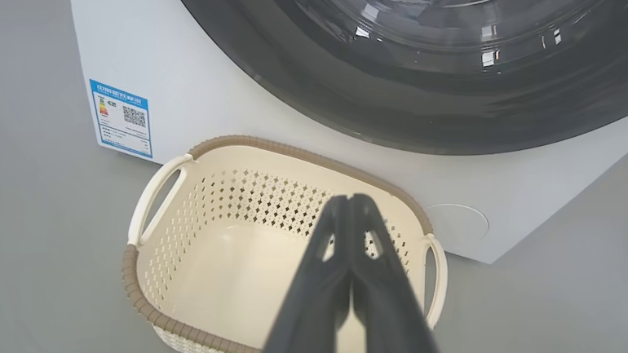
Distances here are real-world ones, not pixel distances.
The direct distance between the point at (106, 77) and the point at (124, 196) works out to fifteen centimetres.
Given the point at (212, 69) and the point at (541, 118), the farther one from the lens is the point at (212, 69).
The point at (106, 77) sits forty-two centimetres from the camera.
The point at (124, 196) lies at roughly fifty-one centimetres from the camera.
